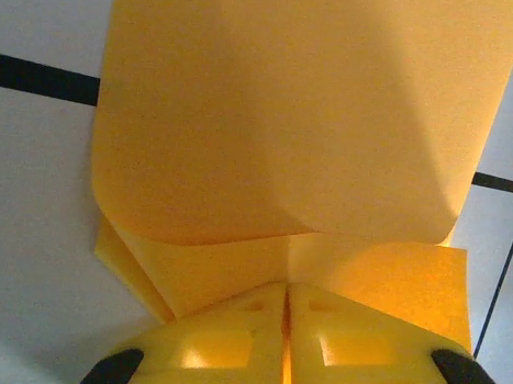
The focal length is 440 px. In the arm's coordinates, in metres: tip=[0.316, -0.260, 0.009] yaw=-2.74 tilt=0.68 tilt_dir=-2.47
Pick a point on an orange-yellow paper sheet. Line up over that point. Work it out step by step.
Orange-yellow paper sheet: at (315, 33)
Where the gripper would land: (281, 300)
Error right in the image ≈ 0.006 m
Error up in the image ≈ 0.056 m
Image right, in the arm's axes = (cos(yaw), sin(yaw)) = (cos(-2.74), sin(-2.74)) = (-0.920, -0.391)
Image up, in the arm's axes = (-sin(yaw), cos(yaw)) = (0.391, -0.920)
Move = error right × image right + error up × image up = 0.006 × (-0.920, -0.391) + 0.056 × (0.391, -0.920) = (0.016, -0.054) m
New position = tip + move = (0.316, -0.260) + (0.016, -0.054) = (0.332, -0.314) m
Length of the move = √(0.016² + (-0.054)²) = 0.056 m
Lined up before the move (within 0.02 m)? 0.056 ≥ 0.02, so no
